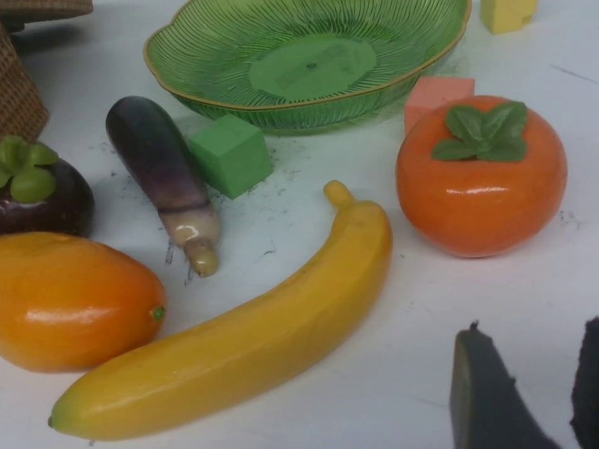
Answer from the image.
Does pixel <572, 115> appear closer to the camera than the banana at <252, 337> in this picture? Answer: No
